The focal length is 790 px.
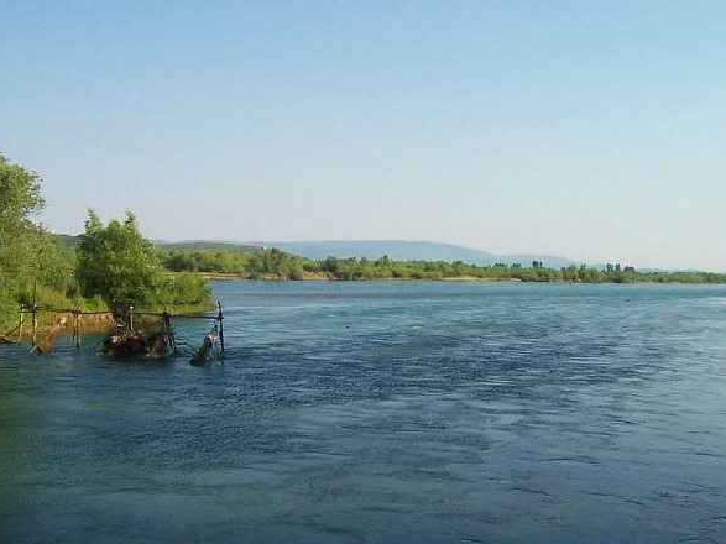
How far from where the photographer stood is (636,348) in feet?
144

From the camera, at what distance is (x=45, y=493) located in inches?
600

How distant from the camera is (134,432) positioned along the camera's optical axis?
21012 mm

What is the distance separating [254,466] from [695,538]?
29.9 ft

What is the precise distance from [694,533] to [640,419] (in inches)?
381

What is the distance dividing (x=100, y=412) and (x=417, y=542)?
13.5 meters

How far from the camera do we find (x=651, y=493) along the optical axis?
1626 cm

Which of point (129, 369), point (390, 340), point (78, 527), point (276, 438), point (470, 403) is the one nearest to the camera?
point (78, 527)

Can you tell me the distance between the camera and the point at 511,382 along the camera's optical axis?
30780 millimetres

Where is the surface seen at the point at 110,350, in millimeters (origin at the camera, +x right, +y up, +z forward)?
(-12530, -3904, 38762)

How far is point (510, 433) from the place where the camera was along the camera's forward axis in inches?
848

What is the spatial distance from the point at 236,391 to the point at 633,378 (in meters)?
15.7

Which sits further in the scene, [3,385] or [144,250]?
[144,250]

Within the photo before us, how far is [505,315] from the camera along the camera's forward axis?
73.6 m

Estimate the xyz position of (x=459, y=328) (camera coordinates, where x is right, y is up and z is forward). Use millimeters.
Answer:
(6903, -4039, 56993)

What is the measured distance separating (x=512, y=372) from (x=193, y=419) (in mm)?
15486

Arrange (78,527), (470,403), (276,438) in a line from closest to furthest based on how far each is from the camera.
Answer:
(78,527) < (276,438) < (470,403)

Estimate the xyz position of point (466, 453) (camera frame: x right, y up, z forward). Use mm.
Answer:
(2510, -4387, 19246)

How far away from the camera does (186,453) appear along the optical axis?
1895 centimetres

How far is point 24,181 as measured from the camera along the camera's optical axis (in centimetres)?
3686

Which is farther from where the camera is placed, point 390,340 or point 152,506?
point 390,340

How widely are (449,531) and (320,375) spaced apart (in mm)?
18598

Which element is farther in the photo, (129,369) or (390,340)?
(390,340)
